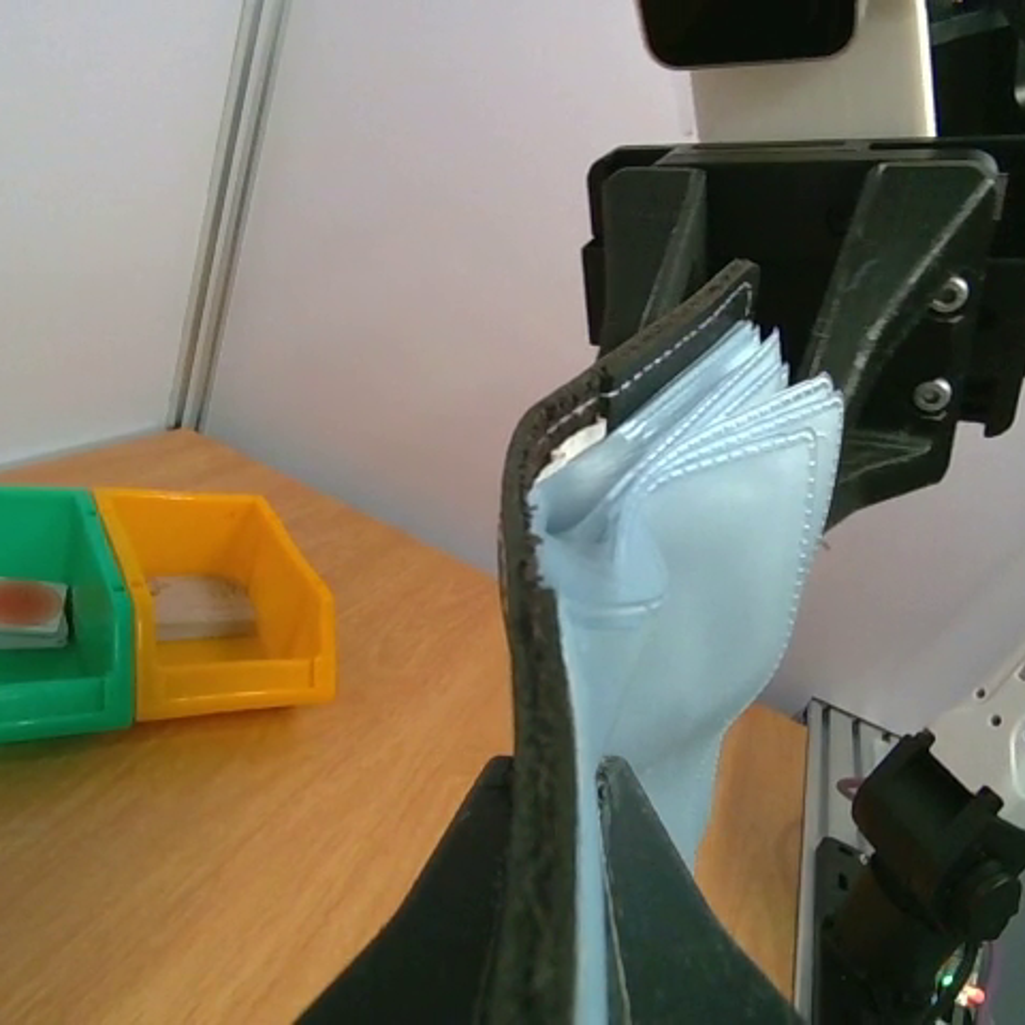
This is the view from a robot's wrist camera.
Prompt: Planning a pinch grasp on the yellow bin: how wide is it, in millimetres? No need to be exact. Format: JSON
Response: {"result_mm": 117}

